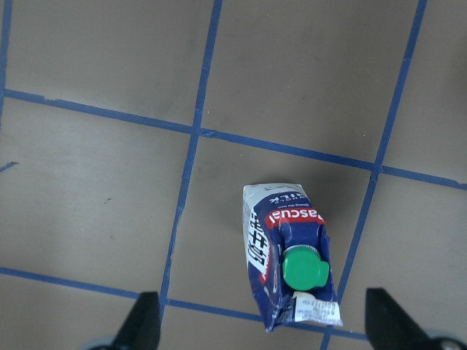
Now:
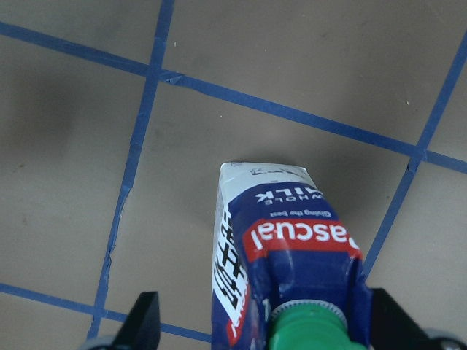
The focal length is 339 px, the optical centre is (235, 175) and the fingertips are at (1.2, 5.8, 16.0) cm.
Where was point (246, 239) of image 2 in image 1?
[266, 220]
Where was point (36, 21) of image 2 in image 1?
[119, 105]
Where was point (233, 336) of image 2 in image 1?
[264, 279]
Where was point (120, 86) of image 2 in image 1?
[174, 141]
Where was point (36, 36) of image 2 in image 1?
[119, 114]
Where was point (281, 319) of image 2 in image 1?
[287, 254]
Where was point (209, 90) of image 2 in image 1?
[232, 138]
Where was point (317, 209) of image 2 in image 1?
[302, 203]
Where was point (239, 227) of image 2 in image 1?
[262, 215]
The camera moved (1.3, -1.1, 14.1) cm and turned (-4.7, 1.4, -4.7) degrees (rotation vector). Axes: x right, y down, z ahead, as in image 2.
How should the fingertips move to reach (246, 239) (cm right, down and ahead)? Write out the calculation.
Same point in image 1: (266, 220)
Lens distortion: small
Corrected for the turn = (266, 220) rotated by (4.7, -1.4, 4.7) degrees = (255, 194)
Shift in y = 194 - 239 = -45 px
Pixels from centre = 194 - 175 = 19 px
Depth = (focal length * move down - pixels from centre * move ahead) / shift = (339 * (-1.1) - 19 * 14.1) / (-45) = (-372.9 - 267.9) / (-45) = -640.8 / (-45) = 14.2 cm
Right of the camera = (x - centre x) * depth / focal length = (246 - 235) * 14.2 / 339 = 0.5 cm
Down from the camera = (y - centre y) * depth / focal length = (239 - 175) * 14.2 / 339 = 2.7 cm
From the fingertips = (right, down, depth) - fingertips = (0.5, 2.7, 14.2) - (1.2, 5.8, 16.0) = (-0.7, -3.1, -1.8) cm
Between the fingers? no
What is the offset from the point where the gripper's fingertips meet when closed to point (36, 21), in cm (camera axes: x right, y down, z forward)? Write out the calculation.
Same point in image 1: (119, 105)
Lens distortion: small
Corrected for the turn = (119, 105) rotated by (4.7, -1.4, 4.7) degrees = (115, 65)
Shift in x = 115 - 36 = 79 px
Pixels from centre = 115 - 235 = -120 px
Depth = (focal length * move right - pixels from centre * move ahead) / shift = (339 * 1.3 - (-120) * 14.1) / 79 = (440.7 - (-1692)) / 79 = 2132.7 / 79 = 27.0 cm
Right of the camera = (x - centre x) * depth / focal length = (36 - 235) * 27.0 / 339 = -15.8 cm
Down from the camera = (y - centre y) * depth / focal length = (21 - 175) * 27.0 / 339 = -12.3 cm
From the fingertips = (right, down, depth) - fingertips = (-15.8, -12.3, 27.0) - (1.2, 5.8, 16.0) = (-17.0, -18.1, 11.0) cm
Between the fingers? no
